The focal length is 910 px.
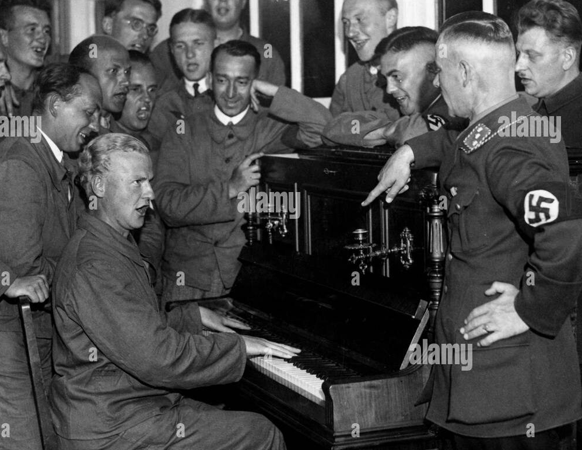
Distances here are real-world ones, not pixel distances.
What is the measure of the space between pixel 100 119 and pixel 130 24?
155 cm

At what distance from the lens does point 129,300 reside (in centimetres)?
294

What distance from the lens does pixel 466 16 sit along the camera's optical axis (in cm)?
252

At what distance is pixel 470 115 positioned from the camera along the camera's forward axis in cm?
251

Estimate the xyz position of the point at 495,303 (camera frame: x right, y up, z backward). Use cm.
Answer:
(54, -21, -243)

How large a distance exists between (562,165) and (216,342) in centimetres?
132

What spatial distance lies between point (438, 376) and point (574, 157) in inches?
31.0

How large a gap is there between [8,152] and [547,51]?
203 cm

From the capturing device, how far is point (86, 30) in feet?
24.3

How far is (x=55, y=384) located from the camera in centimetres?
303

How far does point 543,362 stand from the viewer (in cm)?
245

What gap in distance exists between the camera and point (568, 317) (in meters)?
2.53

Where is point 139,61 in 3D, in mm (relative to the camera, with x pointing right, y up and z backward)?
(-800, 860, -4776)

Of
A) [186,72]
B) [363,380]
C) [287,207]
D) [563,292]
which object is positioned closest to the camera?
[563,292]

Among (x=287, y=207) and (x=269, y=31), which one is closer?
(x=287, y=207)

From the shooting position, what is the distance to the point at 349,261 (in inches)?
133

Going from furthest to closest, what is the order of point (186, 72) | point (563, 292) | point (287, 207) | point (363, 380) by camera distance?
point (186, 72)
point (287, 207)
point (363, 380)
point (563, 292)

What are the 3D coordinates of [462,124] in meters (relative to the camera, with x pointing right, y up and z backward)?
(0.56, 0.33, -2.99)

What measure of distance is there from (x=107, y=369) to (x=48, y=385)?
0.73 m

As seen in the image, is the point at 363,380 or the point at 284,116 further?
the point at 284,116

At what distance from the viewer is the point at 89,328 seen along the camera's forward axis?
2.91 metres

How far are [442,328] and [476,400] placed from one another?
23 centimetres

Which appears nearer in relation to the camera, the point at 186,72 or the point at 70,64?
the point at 70,64
